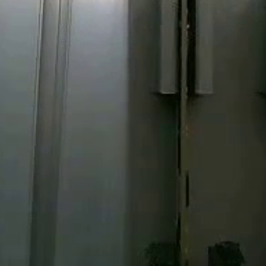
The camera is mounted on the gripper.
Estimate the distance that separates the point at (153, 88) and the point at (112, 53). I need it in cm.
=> Around 2.0 cm.
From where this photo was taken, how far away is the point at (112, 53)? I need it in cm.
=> Around 18.4 cm.
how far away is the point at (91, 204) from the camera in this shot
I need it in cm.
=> Around 18.9 cm.
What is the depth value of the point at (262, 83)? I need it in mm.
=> Around 176 mm.
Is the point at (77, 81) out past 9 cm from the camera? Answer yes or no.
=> Yes.
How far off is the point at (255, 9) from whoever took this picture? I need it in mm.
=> Around 176 mm.
